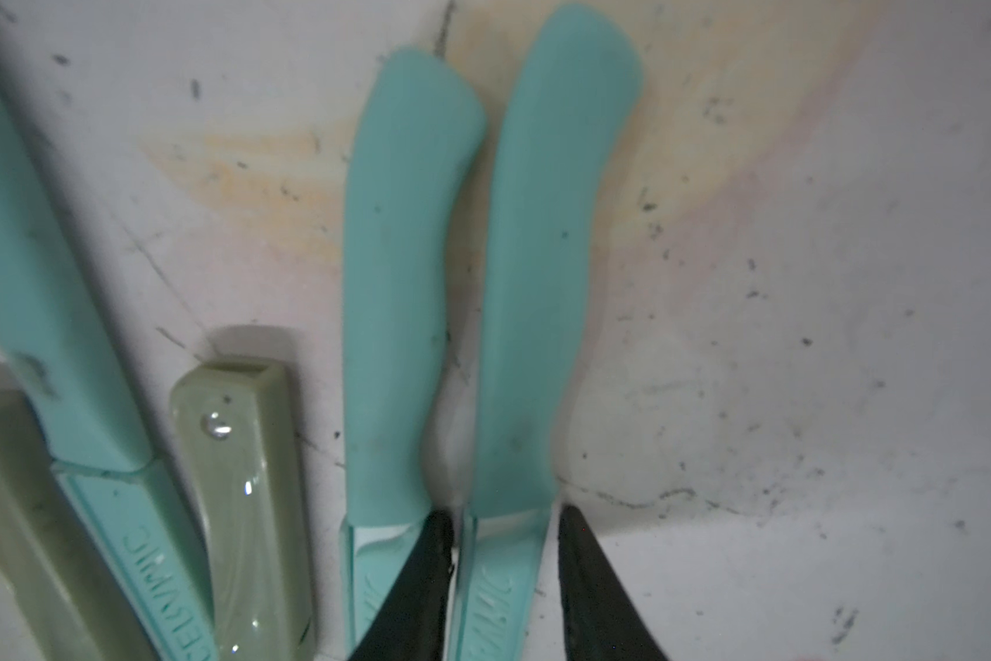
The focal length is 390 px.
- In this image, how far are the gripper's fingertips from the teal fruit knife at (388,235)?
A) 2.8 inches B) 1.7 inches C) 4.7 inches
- A) 2.8 inches
